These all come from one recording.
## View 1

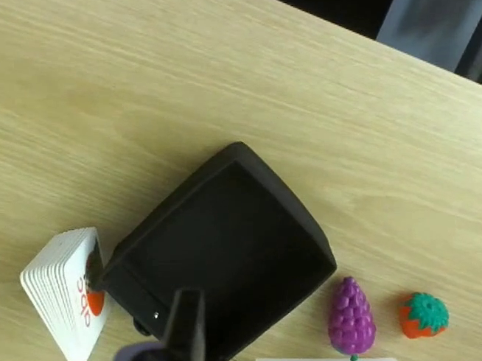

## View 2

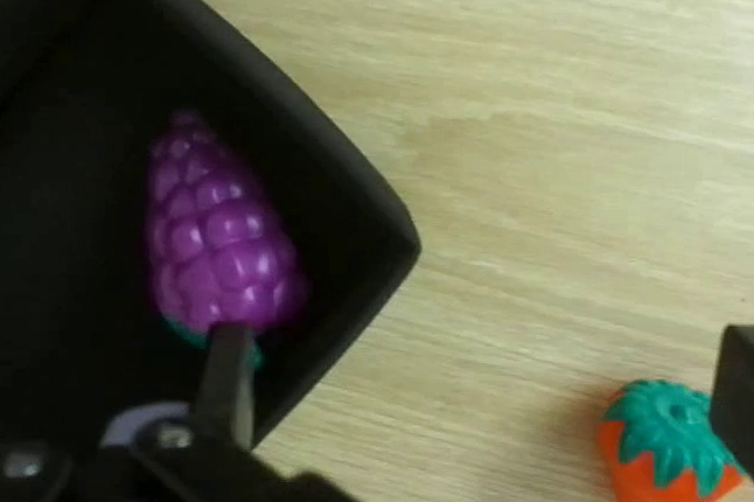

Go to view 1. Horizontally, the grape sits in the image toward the right.
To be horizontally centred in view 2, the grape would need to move right.
